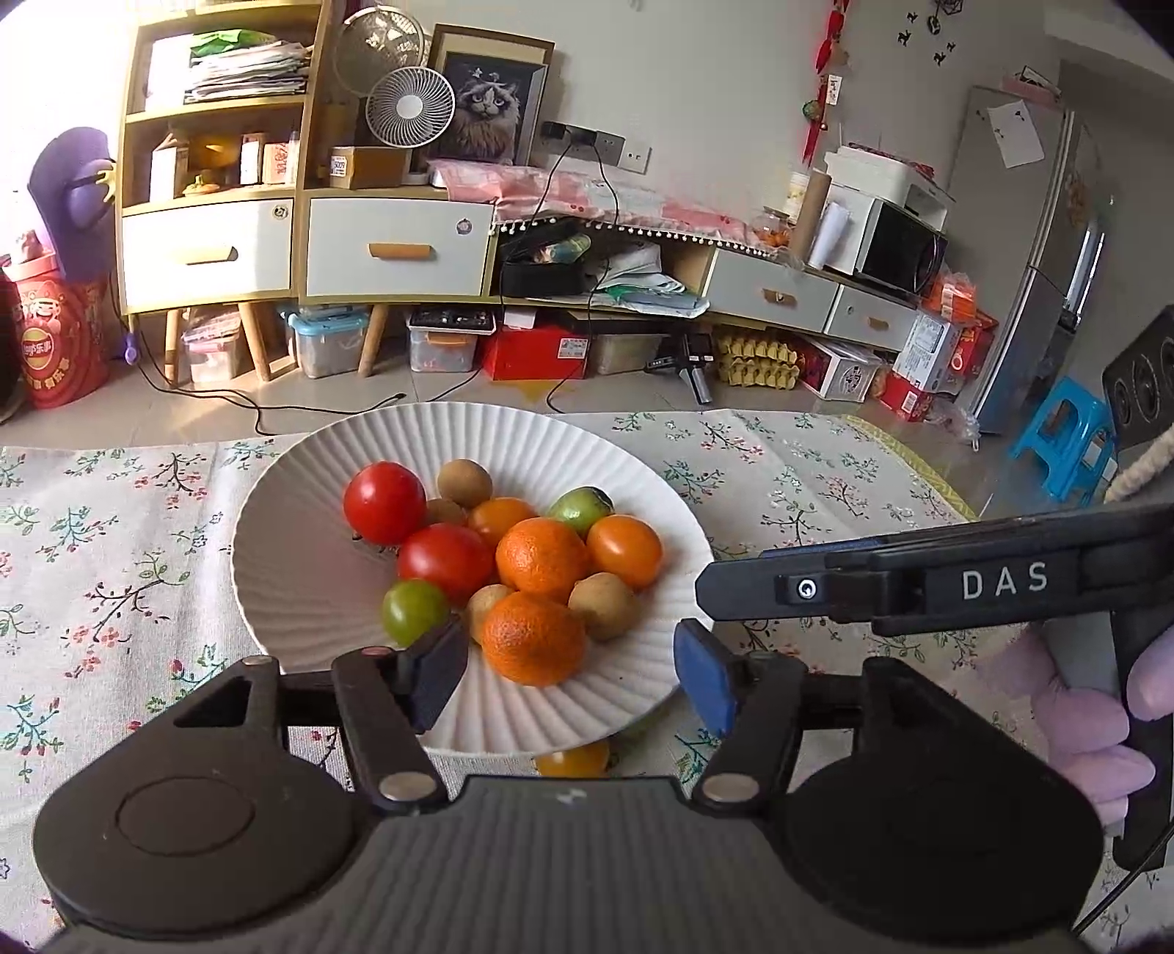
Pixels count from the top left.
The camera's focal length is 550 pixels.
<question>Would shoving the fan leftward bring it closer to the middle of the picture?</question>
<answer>No.</answer>
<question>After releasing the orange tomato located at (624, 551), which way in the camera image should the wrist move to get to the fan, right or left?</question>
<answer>Left.</answer>
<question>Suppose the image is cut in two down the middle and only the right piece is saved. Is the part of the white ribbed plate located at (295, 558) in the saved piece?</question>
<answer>No.</answer>
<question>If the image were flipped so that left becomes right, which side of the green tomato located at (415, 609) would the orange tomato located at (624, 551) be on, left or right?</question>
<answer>Left.</answer>
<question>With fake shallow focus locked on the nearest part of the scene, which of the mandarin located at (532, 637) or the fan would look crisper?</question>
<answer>The mandarin.</answer>
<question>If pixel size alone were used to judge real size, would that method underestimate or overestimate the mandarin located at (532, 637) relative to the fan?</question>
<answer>Overestimate.</answer>
